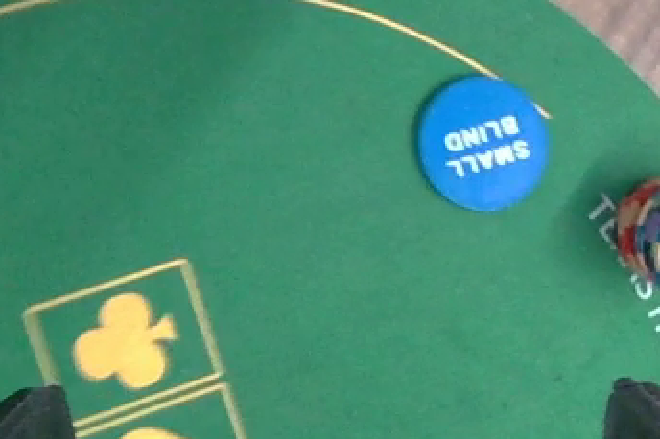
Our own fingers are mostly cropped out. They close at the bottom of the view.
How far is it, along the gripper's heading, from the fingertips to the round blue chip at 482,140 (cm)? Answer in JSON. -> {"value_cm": 17.8}
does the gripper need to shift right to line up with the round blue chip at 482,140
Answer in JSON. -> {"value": true}
